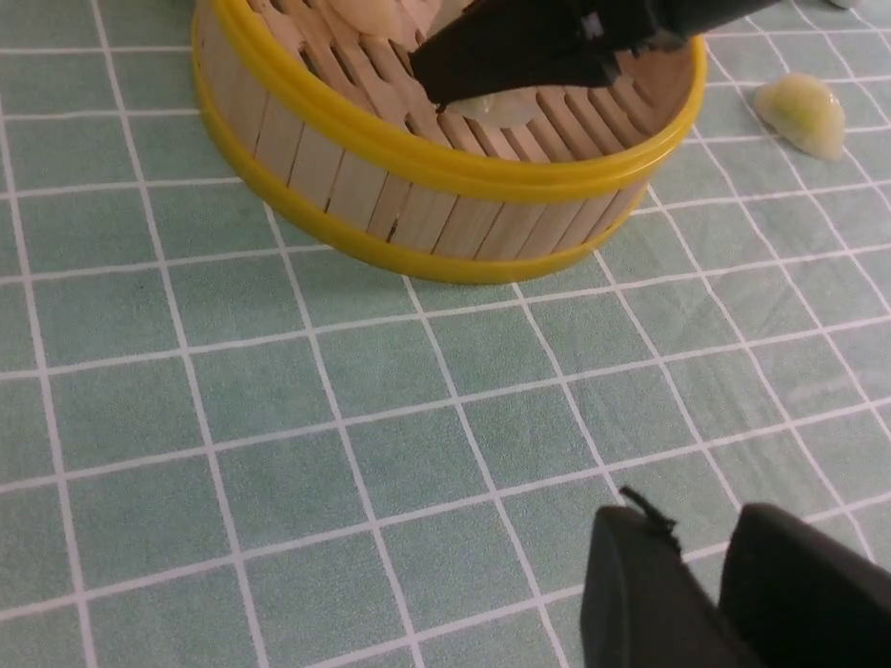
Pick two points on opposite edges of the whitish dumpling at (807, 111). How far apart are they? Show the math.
Physical size ≈ 3.5 cm
Edges: (787, 139), (826, 86)
Size in pixels = √((826 - 787)² + (139 - 86)²) = 66 px
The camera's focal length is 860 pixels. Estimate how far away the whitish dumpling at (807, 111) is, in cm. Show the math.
Distance = focal length × physical size / size in pixels = 860 × 3.5 / 66 = 45.6 cm
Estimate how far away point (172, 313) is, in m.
0.316
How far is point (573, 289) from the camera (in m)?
0.376
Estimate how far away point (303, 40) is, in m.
0.366
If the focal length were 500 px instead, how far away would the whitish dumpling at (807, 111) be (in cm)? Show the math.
Distance = focal length × physical size / size in pixels = 500 × 3.5 / 66 = 26.5 cm
